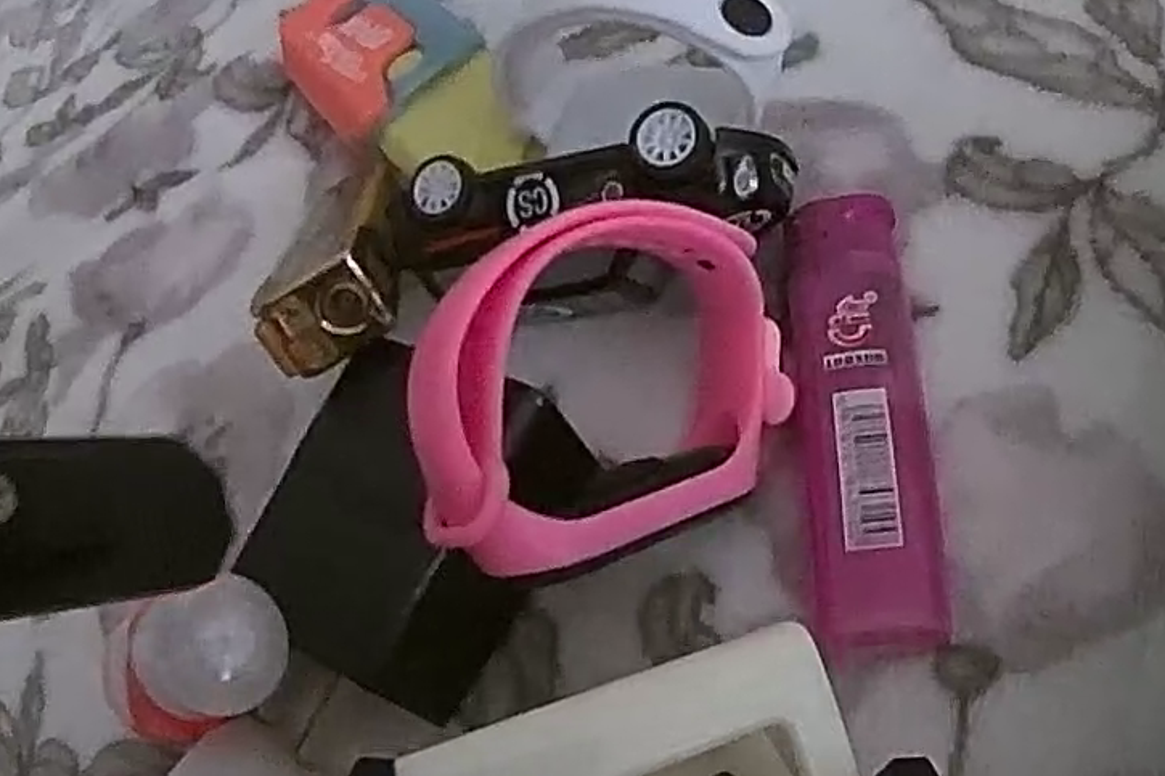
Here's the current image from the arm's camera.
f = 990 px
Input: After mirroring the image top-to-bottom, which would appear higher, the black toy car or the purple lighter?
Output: The purple lighter
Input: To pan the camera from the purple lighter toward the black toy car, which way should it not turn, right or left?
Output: Right
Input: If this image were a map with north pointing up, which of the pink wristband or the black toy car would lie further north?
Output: The black toy car
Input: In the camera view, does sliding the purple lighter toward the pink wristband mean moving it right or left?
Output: Left
